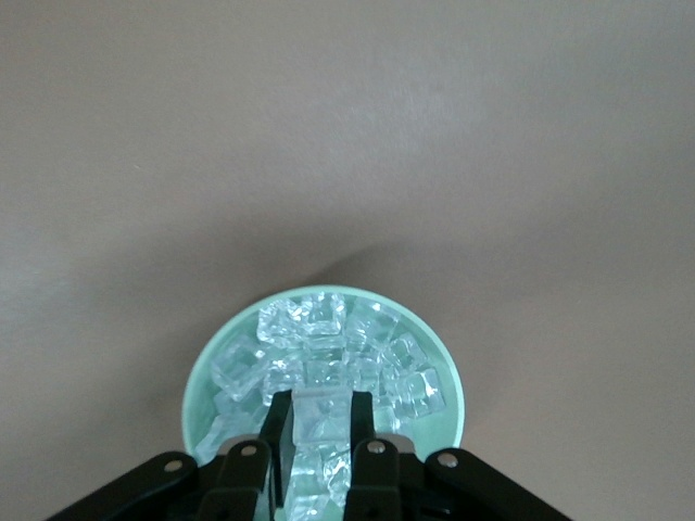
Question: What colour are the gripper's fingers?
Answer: Black

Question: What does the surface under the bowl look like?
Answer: A plain, smooth greyish-beige surface

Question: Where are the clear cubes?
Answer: The clear cubes are in the round bowl.

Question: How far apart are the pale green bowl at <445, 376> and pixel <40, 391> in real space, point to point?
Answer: Roughly 9.1in in a straight line.

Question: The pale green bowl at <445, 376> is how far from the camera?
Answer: I'd estimate 8.1in.

